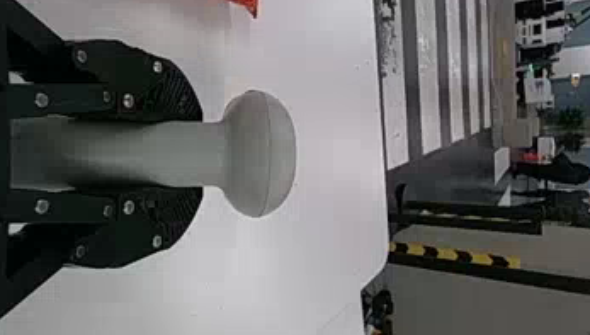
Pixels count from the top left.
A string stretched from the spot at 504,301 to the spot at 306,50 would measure 84.3 in.
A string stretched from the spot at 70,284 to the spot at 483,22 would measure 237.9 in.
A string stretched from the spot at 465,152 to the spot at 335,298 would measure 166.5 in.
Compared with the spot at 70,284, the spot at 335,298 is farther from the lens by 9.9 in.
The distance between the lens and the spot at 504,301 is 78.8 in.
